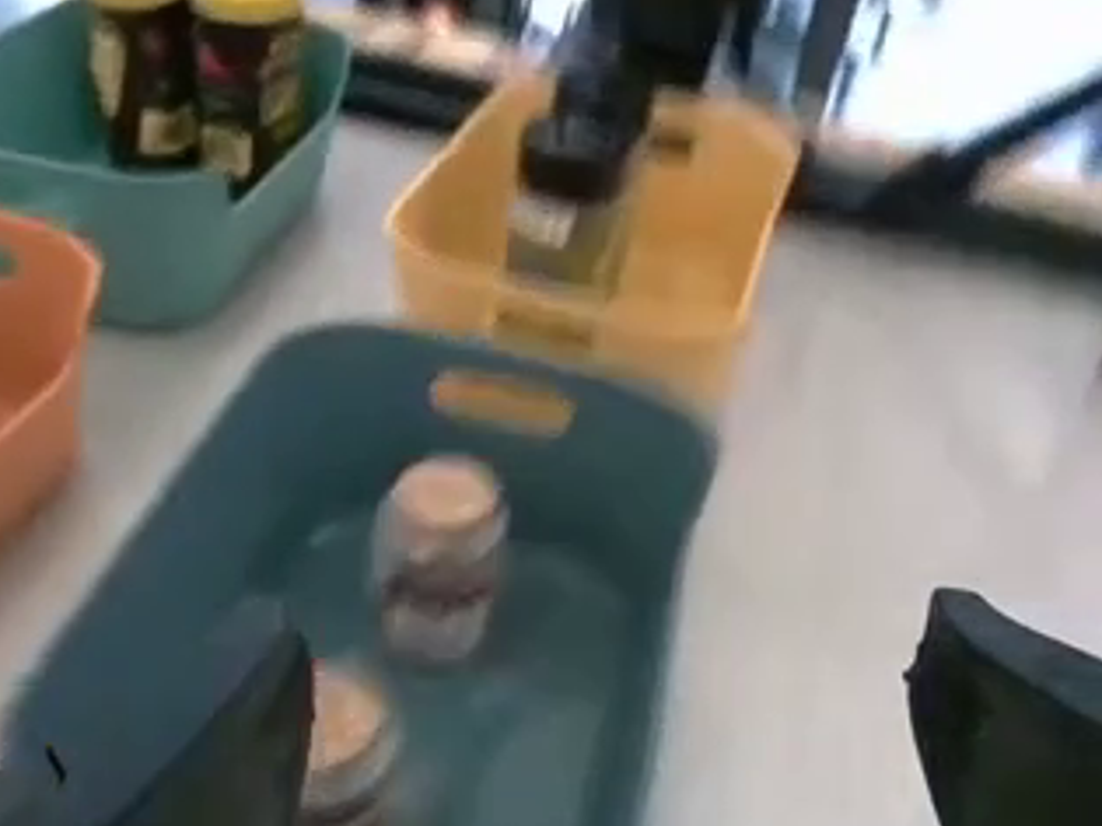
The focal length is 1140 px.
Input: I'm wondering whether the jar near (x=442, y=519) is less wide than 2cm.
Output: No.
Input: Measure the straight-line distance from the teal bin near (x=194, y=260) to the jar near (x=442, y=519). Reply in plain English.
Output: roughly 20.0cm
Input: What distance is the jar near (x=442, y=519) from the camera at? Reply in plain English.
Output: Roughly 33.1cm from the viewpoint.
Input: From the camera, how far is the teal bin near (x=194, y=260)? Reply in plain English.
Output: Depth: 46.6cm.
